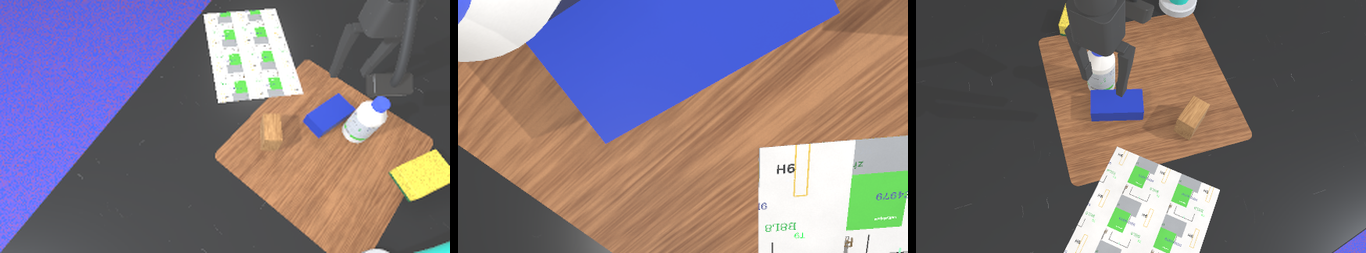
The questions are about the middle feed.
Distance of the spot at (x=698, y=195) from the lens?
It's 25.5 cm away.
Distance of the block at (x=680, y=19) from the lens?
It's 17.7 cm away.
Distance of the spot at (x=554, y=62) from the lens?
It's 18.2 cm away.
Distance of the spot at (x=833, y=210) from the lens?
It's 26.4 cm away.
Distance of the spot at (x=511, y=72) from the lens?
It's 21.7 cm away.
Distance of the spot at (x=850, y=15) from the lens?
It's 21.3 cm away.
